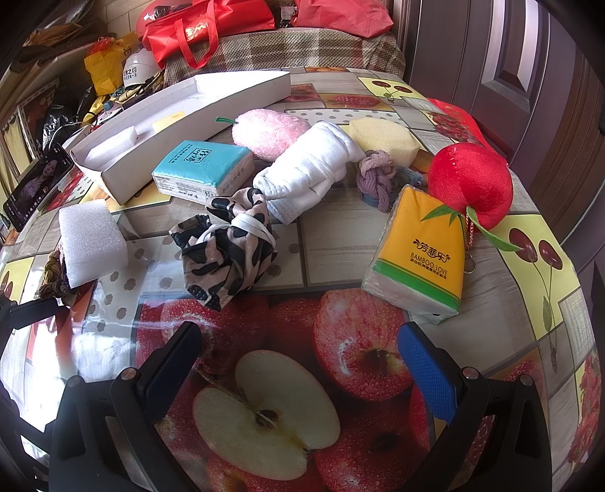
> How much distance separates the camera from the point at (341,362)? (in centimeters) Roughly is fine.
Around 10 cm.
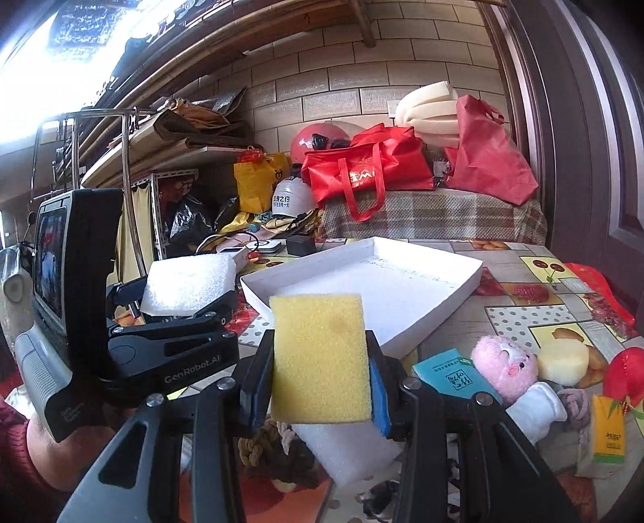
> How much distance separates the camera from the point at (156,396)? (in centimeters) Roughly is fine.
Around 6 cm.
